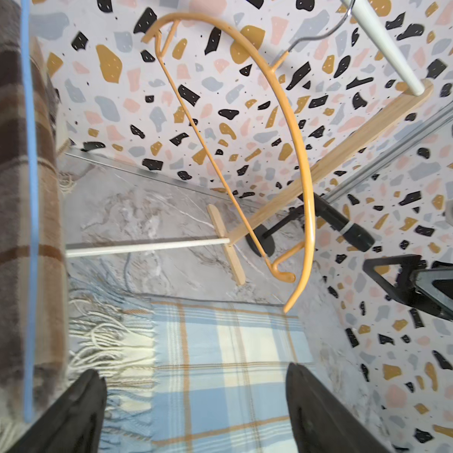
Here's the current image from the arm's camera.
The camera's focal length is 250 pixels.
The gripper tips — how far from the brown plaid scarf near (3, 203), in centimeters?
18.1 cm.
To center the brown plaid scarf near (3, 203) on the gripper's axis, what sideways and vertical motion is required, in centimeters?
14.0 cm to the left / 2.5 cm up.
